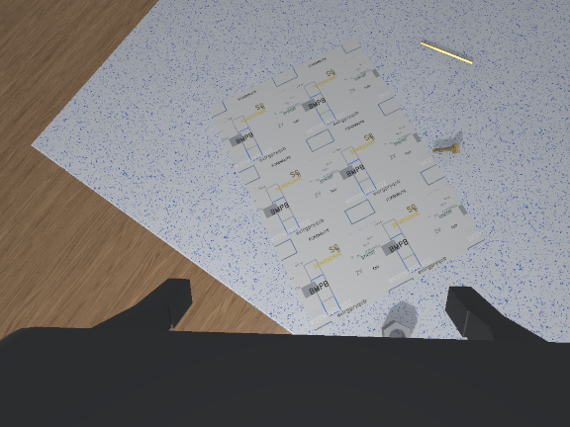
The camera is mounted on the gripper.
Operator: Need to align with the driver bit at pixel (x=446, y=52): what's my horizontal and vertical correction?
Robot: Right: 0.156 meters / up: 0.149 meters.
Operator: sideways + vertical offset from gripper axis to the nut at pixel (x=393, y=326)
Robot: Right: 0.074 meters / down: 0.132 meters.
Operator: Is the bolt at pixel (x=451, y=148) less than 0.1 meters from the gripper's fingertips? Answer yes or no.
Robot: No.
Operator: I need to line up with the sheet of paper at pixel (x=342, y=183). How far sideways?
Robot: Right: 0.025 meters.
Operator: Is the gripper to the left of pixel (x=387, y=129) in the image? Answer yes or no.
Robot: Yes.
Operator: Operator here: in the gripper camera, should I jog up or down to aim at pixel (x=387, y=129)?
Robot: Up.
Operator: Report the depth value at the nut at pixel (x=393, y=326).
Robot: Around 0.298 meters.
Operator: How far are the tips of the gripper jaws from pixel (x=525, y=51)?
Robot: Around 0.434 meters.
